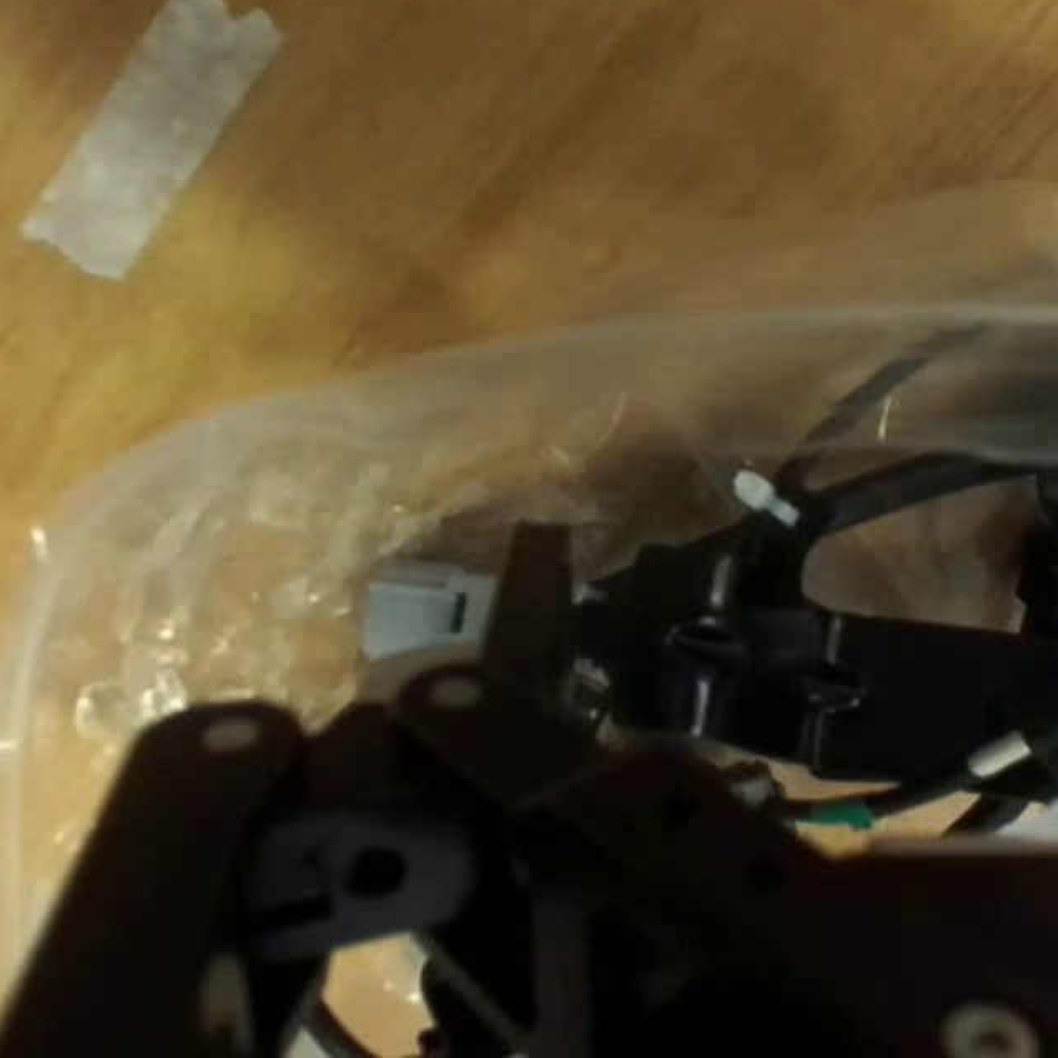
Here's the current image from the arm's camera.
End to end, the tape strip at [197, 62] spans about 4.0 cm.
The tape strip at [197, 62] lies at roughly 15.6 cm from the camera.
